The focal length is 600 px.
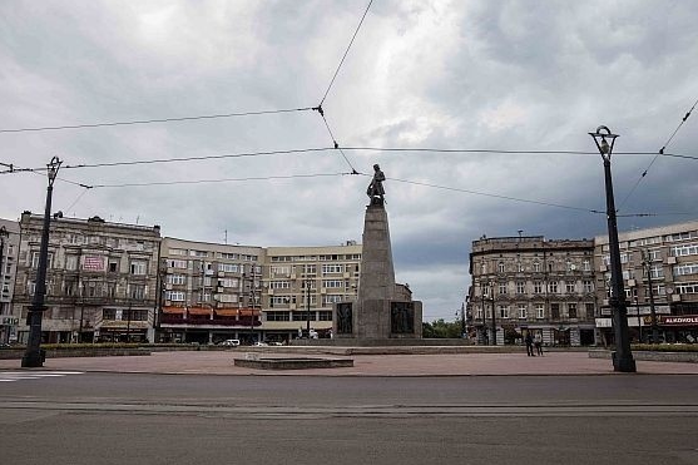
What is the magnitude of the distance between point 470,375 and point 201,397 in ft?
28.0

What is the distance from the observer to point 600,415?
9585 mm

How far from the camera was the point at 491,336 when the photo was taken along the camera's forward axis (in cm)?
7597

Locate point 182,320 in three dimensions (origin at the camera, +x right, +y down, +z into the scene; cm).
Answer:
(-2175, 1145, 7897)

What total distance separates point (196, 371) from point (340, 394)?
8175 millimetres

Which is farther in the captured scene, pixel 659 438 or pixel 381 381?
pixel 381 381

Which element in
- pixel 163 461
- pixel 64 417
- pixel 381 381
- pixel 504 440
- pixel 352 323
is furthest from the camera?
pixel 352 323

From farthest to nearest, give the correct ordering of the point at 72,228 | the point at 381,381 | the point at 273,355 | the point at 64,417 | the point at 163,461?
the point at 72,228
the point at 273,355
the point at 381,381
the point at 64,417
the point at 163,461

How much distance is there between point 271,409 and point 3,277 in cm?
6702

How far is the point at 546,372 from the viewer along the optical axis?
1846cm

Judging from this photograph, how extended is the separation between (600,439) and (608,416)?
2.23 m

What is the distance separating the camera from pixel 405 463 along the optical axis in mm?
6191

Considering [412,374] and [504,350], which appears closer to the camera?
[412,374]

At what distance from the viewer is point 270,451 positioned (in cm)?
672

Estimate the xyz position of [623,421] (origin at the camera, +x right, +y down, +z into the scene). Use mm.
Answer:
(4038, 2784, 8880)

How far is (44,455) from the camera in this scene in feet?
21.4

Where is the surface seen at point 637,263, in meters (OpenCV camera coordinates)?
(33.98, 3.70, 70.99)

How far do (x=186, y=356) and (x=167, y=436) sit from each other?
26.2 metres

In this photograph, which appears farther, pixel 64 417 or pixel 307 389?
pixel 307 389

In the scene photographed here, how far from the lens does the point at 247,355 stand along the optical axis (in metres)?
23.6

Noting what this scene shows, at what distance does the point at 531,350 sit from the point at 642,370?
1208cm

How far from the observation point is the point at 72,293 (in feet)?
233

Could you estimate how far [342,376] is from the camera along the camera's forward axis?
1732 cm
